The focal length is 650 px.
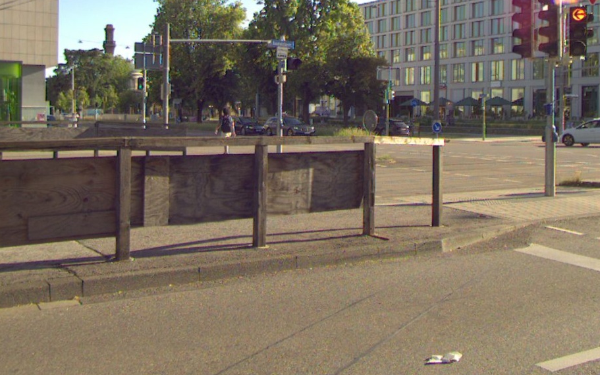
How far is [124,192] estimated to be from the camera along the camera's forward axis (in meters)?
5.74

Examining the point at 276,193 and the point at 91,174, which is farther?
the point at 276,193

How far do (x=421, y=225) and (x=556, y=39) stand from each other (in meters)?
5.91

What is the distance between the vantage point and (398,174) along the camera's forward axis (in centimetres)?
1518

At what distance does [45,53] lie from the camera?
37.2 m

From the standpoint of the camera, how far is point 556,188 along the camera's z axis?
1197 cm

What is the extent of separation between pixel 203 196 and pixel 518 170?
12.3 metres

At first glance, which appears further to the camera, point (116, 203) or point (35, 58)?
point (35, 58)

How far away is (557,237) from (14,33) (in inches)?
1405

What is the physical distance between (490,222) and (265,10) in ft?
195

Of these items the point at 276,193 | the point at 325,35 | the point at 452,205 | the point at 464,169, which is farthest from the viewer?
the point at 325,35

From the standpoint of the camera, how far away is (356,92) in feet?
201

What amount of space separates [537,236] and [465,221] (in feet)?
2.70

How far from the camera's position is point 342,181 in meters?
7.22

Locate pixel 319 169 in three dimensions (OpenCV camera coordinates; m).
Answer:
(0.20, -0.19, 7.04)

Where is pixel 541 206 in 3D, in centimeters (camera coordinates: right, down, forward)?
(358, 25, 1006)

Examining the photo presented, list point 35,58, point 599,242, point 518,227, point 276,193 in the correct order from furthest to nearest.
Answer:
point 35,58 > point 518,227 > point 599,242 > point 276,193

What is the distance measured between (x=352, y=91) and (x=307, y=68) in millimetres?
5162

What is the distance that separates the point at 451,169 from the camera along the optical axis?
55.4 feet

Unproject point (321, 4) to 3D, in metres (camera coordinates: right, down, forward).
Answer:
(2.24, -18.19, 65.83)

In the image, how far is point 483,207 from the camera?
32.3ft

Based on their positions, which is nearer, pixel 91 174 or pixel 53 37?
pixel 91 174

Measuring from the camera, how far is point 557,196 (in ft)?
36.5
